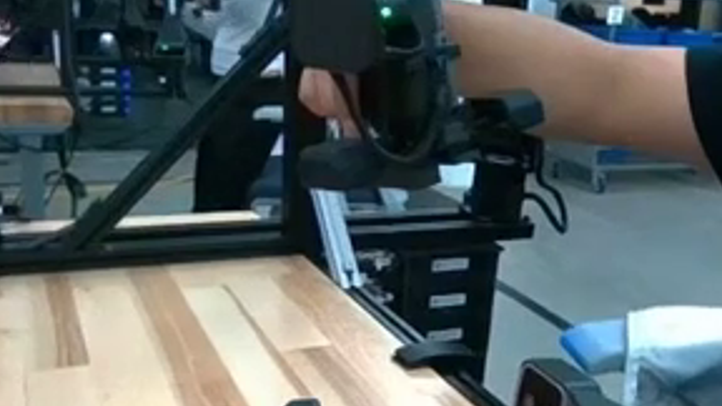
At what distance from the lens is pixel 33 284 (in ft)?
2.38

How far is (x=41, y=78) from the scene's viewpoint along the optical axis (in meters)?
2.26

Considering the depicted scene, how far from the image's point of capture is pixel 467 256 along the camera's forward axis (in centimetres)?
92.3

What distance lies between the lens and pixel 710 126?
1.864 feet

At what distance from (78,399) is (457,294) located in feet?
1.65

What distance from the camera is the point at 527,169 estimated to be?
93.7 centimetres

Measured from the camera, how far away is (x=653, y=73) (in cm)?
58.5

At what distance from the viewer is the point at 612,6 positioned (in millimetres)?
5195

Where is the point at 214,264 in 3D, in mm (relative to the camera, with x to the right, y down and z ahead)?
(-146, 63, 811)

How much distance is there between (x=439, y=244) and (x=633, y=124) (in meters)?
0.35

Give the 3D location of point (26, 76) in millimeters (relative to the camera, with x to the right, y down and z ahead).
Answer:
(-895, -333, 2234)

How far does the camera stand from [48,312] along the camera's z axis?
662mm

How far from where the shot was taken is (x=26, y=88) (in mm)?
2080

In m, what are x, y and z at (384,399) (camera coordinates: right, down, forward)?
(0.016, 0.134, 0.540)
